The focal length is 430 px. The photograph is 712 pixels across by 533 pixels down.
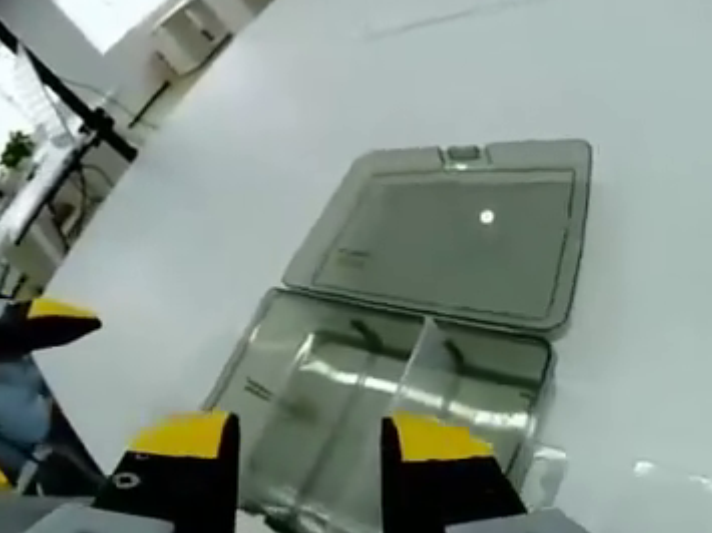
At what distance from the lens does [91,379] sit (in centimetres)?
38.2

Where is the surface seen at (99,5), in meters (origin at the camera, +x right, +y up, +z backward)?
(-2.952, 3.036, -3.587)

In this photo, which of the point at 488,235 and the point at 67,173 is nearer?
the point at 488,235

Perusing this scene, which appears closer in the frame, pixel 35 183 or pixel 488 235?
pixel 488 235

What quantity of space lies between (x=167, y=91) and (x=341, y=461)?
5.03 m

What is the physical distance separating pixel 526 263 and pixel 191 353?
26.0 cm

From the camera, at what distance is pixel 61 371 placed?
1.407 feet

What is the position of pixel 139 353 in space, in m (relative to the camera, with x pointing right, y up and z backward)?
(-0.203, -0.087, -0.362)

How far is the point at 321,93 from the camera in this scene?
468 millimetres

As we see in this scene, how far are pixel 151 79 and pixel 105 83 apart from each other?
584 millimetres

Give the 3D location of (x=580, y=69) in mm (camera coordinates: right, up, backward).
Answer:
(182, 149, -275)

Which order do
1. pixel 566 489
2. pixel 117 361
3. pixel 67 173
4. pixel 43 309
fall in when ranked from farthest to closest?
pixel 67 173 > pixel 117 361 > pixel 43 309 > pixel 566 489

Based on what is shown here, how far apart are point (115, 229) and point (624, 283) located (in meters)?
0.65

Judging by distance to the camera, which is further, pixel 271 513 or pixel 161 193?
pixel 161 193

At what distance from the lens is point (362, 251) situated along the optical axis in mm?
255

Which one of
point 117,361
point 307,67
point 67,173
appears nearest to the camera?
point 117,361

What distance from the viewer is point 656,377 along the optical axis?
153 mm

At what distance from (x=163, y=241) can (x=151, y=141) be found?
41.6cm

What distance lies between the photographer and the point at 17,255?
7.616 ft

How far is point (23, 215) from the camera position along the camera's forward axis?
2.180 feet

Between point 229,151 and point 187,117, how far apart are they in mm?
287

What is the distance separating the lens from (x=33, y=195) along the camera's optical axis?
0.71 metres

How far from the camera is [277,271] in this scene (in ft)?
1.07
